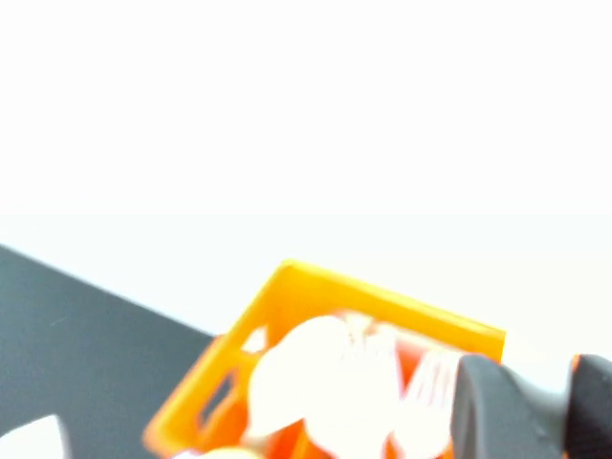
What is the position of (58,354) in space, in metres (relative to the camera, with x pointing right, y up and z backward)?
(-0.198, -0.091, -0.472)

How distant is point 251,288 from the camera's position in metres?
0.510

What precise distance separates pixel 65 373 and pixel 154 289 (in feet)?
0.343

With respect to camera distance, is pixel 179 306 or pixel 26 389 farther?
pixel 179 306

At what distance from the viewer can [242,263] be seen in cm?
48.6

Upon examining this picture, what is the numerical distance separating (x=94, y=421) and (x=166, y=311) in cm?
11.2

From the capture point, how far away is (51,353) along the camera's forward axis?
473mm

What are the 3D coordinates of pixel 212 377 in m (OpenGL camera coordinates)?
(-0.056, -0.083, -0.358)

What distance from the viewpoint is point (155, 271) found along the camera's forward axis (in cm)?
55.2

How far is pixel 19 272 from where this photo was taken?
54.2cm

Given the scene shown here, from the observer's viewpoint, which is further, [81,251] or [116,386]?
[81,251]

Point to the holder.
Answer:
(316,288)

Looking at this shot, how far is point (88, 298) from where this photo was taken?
0.518 m

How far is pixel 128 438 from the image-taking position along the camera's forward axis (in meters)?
0.417

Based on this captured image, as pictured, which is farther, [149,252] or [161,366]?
[149,252]

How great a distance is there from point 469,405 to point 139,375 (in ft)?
1.304

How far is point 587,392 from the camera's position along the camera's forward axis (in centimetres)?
10.9
